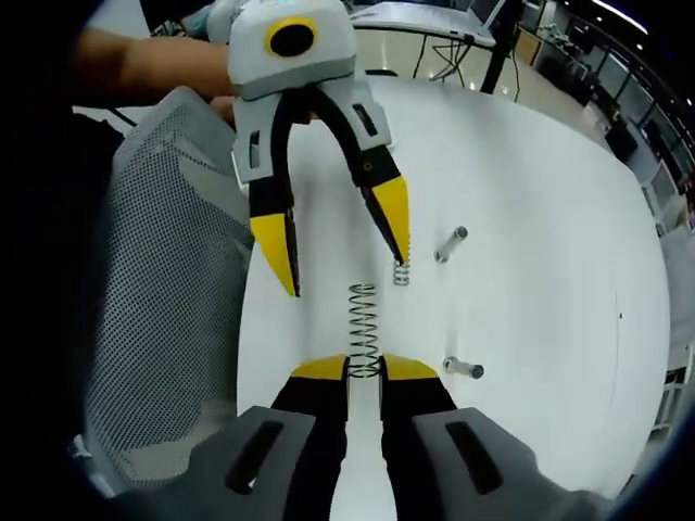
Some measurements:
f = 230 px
**Is pixel (509,185) more remote from the camera than pixel (470,101)?**
No

**How far is pixel (380,153) from where the picture was taken? Use a full sentence.**
In camera coordinates, pixel (380,153) has a depth of 120 mm.

**How far is pixel (446,300) from where the picture was taken? Use a full sentence.**
The estimated depth of pixel (446,300) from the camera is 213 mm.

**Compared with pixel (383,231), is pixel (467,217) farther from the camera?**
Yes

**What's the depth of pixel (362,164) in this frame? Use a full sentence.**
The z-distance from the camera to pixel (362,164) is 120 mm.

**Work out how far pixel (383,231) is from pixel (509,185). Use a full sentence.**
The segment joining pixel (383,231) and pixel (509,185) has a length of 260 mm.

